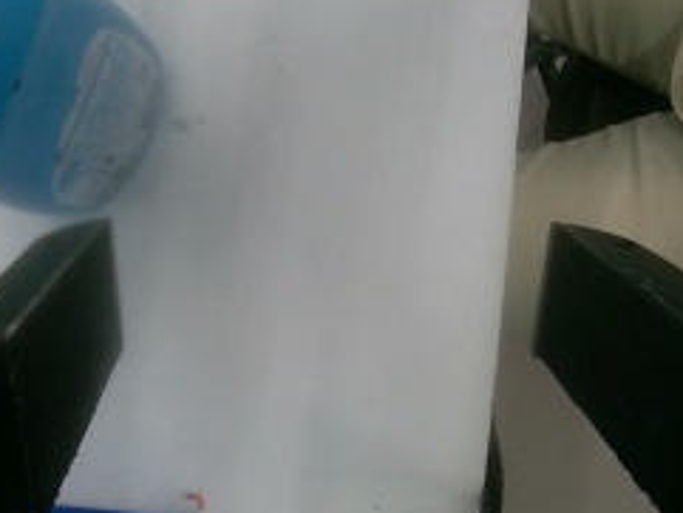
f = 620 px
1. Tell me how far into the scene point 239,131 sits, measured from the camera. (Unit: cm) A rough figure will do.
Point 239,131 sits about 29 cm away.
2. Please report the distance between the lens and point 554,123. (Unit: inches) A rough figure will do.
Point 554,123 sits about 23 in away.
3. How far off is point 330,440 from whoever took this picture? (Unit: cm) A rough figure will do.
Around 31 cm.
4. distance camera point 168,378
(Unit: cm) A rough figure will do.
It's 30 cm away.
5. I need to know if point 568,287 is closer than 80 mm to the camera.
No
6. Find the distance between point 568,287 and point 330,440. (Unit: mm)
About 232 mm apart.
